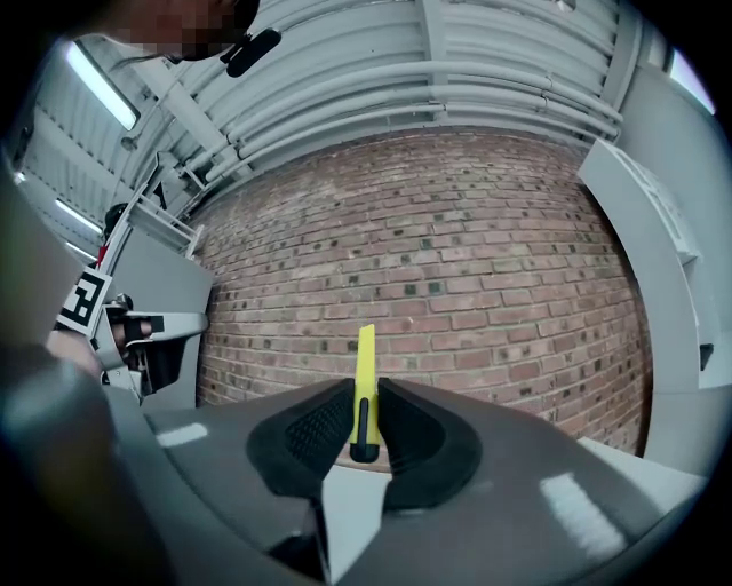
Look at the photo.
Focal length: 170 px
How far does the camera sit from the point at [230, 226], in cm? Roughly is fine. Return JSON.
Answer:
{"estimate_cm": 101}
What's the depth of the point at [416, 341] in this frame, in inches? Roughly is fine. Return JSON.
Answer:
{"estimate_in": 20}
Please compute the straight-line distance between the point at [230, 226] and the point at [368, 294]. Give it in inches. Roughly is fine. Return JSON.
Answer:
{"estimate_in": 47}
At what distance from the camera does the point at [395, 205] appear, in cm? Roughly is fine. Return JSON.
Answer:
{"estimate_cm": 70}
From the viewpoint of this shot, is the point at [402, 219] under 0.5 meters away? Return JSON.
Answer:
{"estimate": false}
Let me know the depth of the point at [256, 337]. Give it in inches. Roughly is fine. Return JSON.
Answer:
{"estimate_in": 25}
